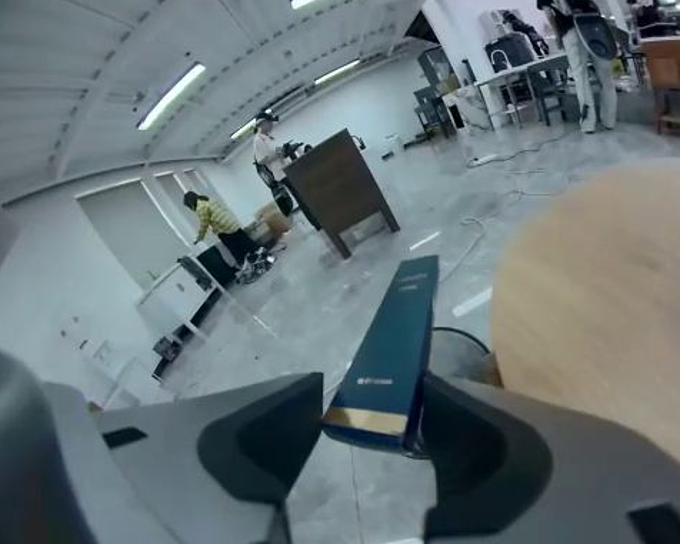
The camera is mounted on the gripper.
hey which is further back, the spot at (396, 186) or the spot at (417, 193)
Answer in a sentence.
That would be the spot at (396, 186).
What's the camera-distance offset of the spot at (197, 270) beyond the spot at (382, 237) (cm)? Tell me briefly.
139 centimetres more distance.
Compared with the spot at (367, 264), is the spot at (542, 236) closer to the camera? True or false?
True
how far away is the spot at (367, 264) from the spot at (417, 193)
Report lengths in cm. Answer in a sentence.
It's about 104 centimetres.
